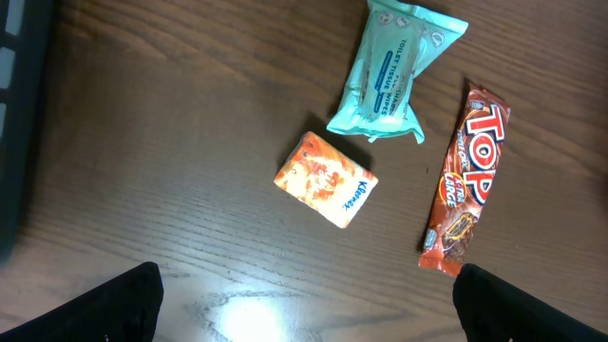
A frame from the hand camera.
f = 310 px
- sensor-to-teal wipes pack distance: 24.0cm
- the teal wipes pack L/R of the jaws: right
